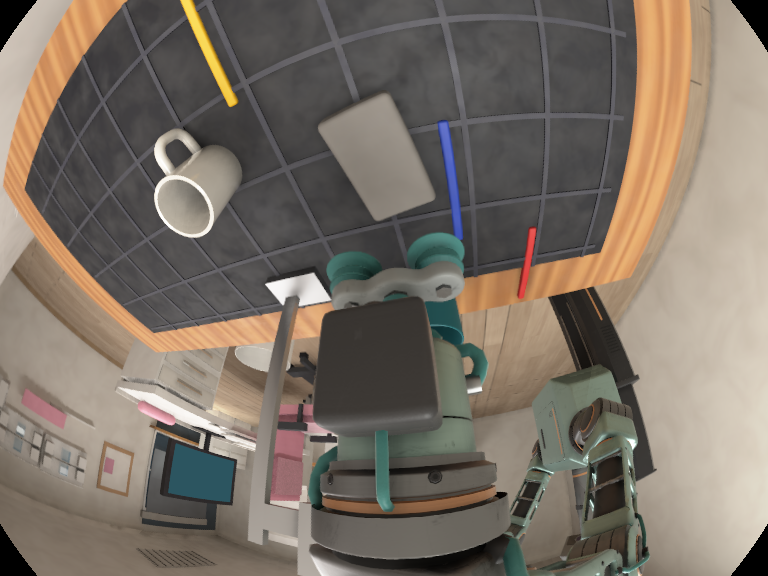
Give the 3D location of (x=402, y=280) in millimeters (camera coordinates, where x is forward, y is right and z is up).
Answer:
(129, 9, 4)

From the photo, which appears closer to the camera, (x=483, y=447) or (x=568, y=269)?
(x=568, y=269)

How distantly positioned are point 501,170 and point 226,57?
29.5cm

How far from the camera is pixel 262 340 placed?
52.6 cm

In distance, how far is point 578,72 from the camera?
0.506 feet

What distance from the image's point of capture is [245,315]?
0.45 m

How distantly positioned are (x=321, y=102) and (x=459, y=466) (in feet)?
0.88

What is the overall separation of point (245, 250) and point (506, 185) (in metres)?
0.33

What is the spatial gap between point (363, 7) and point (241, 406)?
499.6 centimetres

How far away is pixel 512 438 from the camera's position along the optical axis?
393.0 cm

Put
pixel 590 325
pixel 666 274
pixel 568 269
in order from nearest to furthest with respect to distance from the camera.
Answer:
pixel 568 269 → pixel 590 325 → pixel 666 274

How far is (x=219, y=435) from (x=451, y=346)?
116.92 inches

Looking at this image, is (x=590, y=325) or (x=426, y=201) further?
(x=590, y=325)

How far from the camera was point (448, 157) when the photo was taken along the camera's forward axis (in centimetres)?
23.9

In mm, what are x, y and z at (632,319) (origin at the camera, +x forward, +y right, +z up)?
(1779, 2328, -295)

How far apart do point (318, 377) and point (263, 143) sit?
250 millimetres

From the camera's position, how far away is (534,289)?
0.41m

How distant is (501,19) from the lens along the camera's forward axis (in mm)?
131

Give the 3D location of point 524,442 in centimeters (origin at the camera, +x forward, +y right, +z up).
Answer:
(380.8, 247.8, -272.5)

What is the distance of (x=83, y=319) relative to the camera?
6.612ft

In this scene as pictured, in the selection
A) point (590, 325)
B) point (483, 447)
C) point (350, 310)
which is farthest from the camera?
point (483, 447)

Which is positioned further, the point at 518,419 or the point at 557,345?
the point at 518,419

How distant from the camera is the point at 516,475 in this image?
11.405 feet
